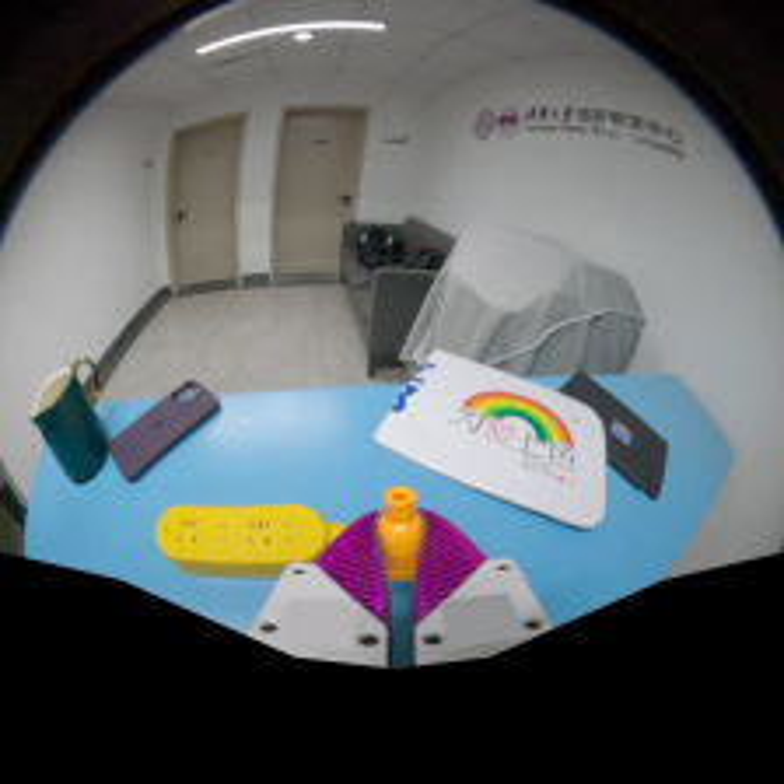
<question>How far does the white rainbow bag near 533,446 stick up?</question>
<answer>19 millimetres</answer>
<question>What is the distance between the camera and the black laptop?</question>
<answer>367 millimetres</answer>
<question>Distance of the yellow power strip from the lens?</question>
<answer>198 millimetres</answer>
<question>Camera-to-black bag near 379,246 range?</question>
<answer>2316 millimetres</answer>
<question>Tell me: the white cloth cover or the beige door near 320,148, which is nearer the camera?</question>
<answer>The white cloth cover</answer>
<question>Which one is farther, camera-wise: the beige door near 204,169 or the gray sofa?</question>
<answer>The beige door</answer>
